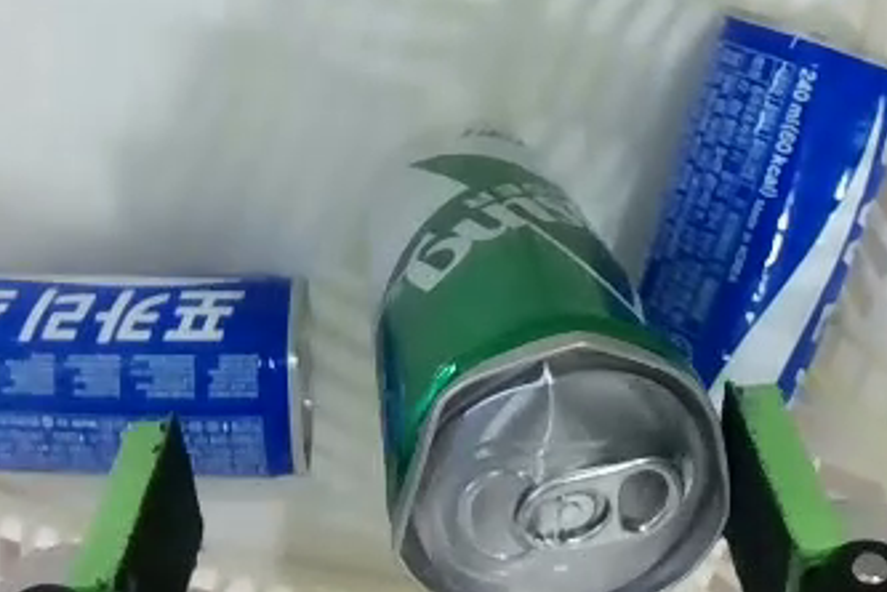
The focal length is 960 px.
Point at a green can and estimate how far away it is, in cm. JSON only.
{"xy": [528, 380], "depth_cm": 12.8}
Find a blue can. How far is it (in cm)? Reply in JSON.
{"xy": [54, 374], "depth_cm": 21.6}
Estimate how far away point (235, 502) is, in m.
0.278
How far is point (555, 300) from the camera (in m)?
0.140
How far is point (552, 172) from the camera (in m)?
0.257
